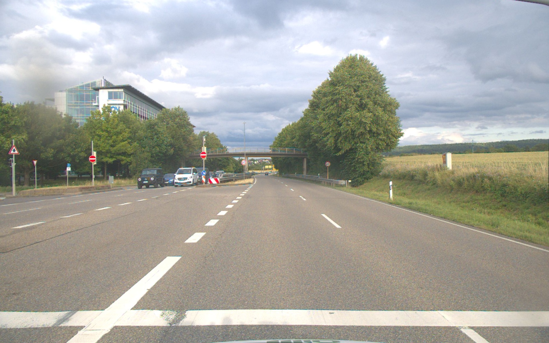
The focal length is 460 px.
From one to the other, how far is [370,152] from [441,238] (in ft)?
119

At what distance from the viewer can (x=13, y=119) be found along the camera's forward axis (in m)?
48.1

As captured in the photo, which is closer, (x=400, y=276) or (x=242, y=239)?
(x=400, y=276)

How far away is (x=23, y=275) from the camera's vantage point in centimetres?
666

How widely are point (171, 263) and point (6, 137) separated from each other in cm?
5009

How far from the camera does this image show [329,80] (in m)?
57.3

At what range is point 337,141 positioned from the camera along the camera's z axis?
47.8 m

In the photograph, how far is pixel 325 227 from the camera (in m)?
12.5

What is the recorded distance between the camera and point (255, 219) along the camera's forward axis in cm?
1458

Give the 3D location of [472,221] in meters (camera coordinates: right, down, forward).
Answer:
(5.86, 1.51, 13.98)

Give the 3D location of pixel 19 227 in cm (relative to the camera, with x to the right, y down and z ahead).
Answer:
(-723, 157, 1283)

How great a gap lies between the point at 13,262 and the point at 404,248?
7159mm

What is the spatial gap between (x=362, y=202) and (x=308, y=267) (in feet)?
52.0

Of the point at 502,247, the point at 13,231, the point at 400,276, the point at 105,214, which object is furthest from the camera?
the point at 105,214

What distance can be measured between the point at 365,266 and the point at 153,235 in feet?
18.3

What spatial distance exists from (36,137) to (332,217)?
50.7 meters

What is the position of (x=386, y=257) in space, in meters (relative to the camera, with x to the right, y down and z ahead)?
(1.94, 1.52, 8.34)

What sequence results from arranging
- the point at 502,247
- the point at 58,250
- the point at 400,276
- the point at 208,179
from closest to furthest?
the point at 400,276, the point at 58,250, the point at 502,247, the point at 208,179

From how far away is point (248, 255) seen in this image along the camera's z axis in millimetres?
8366

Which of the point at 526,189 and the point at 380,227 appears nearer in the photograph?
the point at 380,227

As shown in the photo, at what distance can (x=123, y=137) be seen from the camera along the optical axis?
7844 cm

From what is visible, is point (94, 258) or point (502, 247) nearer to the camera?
point (94, 258)

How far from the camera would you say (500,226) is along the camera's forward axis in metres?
12.6
